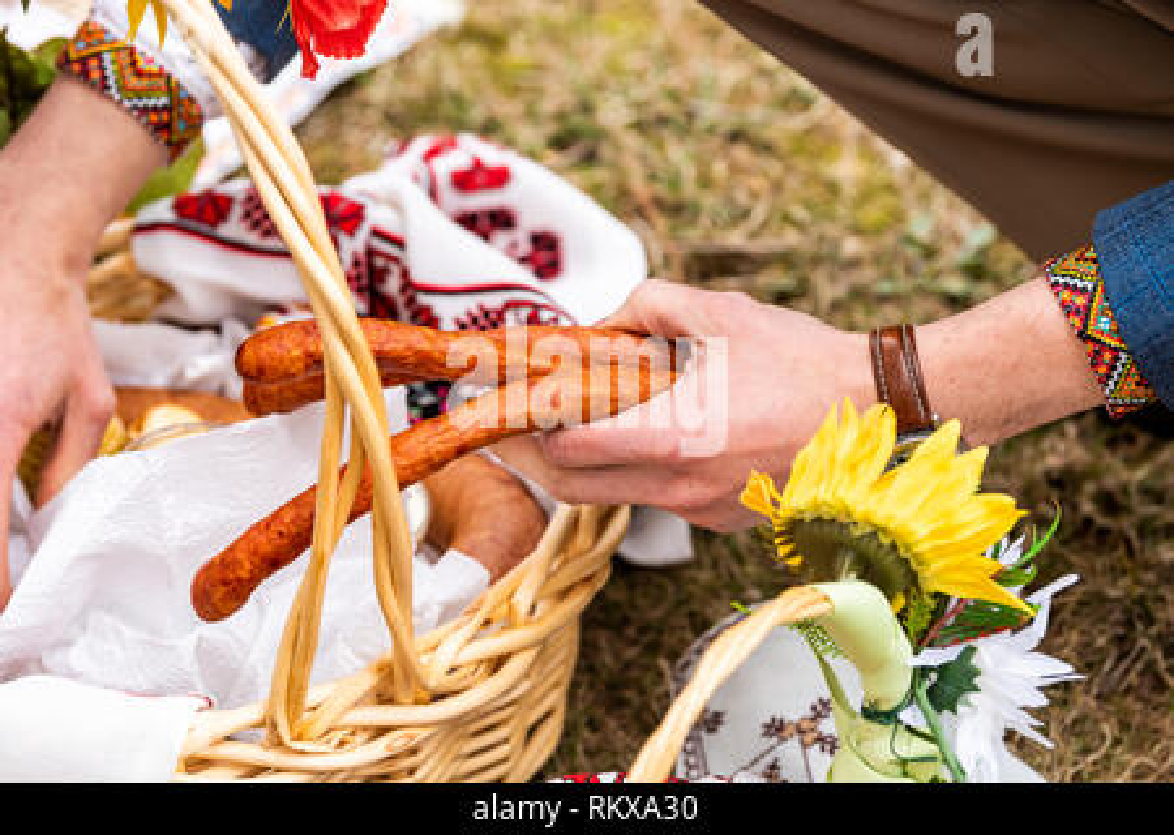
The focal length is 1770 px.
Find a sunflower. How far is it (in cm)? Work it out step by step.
Pixel: (888, 510)
Endpoints: (752, 473), (997, 541)
Size in the image = sqrt((997 - 752)^2 + (541 - 473)^2) = 254 px
Physical size ≈ 12.0 cm
Distance = focal length * physical size / size in the image = 1770 * 12.0 / 254 = 83.6 cm
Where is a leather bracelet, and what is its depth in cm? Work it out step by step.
Pixel: (901, 379)
Endpoints: (885, 327), (919, 437)
Size in the image = sqrt((919 - 885)^2 + (437 - 327)^2) = 115 px
Physical size ≈ 6.5 cm
Distance = focal length * physical size / size in the image = 1770 * 6.5 / 115 = 100.0 cm
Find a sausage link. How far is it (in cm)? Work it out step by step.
Pixel: (421, 463)
Endpoints: (191, 588), (671, 369)
Size in the image = sqrt((671 - 191)^2 + (588 - 369)^2) = 528 px
Physical size ≈ 28.8 cm
Distance = focal length * physical size / size in the image = 1770 * 28.8 / 528 = 96.5 cm
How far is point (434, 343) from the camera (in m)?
0.993
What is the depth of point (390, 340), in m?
0.980
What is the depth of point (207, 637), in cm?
107.3
